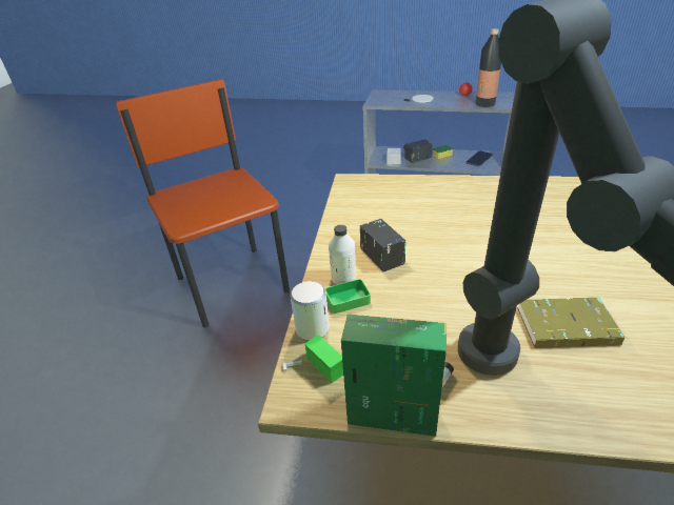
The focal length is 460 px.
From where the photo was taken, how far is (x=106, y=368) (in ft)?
5.90

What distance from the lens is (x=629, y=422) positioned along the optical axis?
803 mm

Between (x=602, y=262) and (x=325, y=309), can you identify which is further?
(x=602, y=262)

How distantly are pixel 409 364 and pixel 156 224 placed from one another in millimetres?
2260

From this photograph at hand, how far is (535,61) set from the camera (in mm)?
565

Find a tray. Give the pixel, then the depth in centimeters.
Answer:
[348,296], 110.3 centimeters

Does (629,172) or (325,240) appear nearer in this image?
(629,172)

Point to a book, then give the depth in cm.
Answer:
(569, 322), 96.7 cm

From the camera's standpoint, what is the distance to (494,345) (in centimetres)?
88.1

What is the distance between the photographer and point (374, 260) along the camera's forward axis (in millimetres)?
1197

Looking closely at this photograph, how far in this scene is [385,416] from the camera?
0.80 meters

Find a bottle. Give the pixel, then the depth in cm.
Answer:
(341, 256), 108.7 cm

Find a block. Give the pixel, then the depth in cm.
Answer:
(324, 358), 89.8 cm

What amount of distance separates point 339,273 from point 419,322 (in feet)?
1.37

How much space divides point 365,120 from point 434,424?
67.28 inches

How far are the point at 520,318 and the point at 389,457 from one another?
694mm

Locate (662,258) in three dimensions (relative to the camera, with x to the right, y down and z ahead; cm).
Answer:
(36.4, 0.6, 52.0)

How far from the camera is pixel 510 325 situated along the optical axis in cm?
86.0

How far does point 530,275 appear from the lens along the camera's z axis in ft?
2.65

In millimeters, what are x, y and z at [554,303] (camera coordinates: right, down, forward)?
(475, 111, 1014)

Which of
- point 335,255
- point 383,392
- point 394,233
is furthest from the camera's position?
point 394,233
